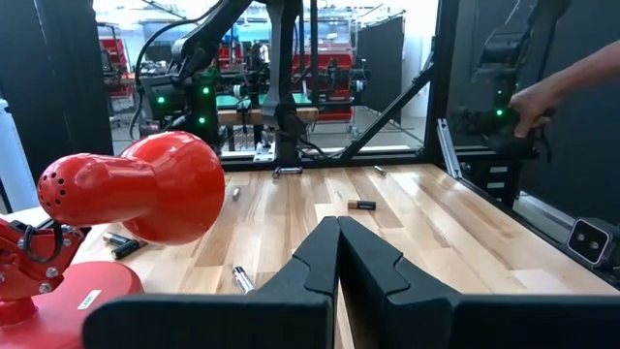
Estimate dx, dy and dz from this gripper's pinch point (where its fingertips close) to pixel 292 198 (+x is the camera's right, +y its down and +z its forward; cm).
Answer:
(-4.9, 2.1, 49.5)

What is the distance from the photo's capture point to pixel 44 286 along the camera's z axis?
0.899ft

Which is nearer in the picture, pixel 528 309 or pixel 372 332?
pixel 528 309

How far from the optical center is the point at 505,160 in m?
0.756

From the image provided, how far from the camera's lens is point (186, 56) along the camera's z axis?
55.1 cm

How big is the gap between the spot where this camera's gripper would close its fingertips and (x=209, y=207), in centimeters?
24.1

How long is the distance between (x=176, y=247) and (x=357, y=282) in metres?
0.430

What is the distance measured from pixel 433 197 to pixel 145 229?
19.27 inches

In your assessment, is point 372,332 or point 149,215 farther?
point 149,215

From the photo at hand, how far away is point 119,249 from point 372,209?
0.393m

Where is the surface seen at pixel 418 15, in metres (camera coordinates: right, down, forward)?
(1.139, -1.726, 3.329)

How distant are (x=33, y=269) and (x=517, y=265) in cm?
52.1

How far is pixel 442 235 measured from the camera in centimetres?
46.9

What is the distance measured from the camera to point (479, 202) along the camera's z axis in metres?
0.572

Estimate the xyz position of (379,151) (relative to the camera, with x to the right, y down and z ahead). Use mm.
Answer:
(173, -67, 811)

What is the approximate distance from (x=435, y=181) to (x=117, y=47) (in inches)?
169.04

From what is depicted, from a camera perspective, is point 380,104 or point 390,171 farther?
point 380,104

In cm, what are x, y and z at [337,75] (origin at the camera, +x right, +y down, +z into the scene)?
(21.0, -85.1, 260.6)

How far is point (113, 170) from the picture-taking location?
0.248 meters

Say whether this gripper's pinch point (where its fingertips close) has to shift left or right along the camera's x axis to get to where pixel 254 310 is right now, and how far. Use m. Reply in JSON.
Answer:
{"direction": "left", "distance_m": 0.017}

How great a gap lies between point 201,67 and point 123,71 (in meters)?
4.028

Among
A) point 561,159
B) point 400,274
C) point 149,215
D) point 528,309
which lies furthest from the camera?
point 561,159

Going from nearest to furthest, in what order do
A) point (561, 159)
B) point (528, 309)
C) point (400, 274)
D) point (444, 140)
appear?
point (528, 309)
point (400, 274)
point (444, 140)
point (561, 159)

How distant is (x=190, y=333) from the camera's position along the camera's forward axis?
0.116ft

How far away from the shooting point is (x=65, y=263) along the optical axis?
0.900 ft

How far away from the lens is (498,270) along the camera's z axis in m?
0.389

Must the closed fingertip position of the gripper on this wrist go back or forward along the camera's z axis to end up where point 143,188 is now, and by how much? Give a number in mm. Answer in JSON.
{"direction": "forward", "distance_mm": 159}
